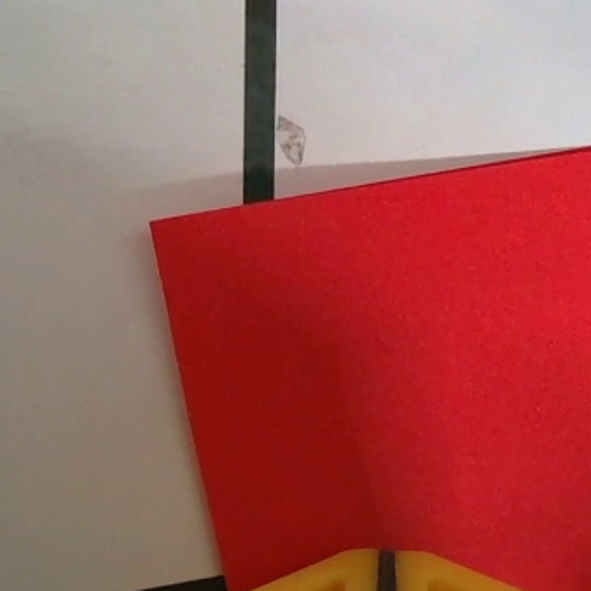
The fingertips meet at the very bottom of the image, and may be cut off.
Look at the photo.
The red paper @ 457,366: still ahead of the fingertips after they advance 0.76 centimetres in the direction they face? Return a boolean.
True

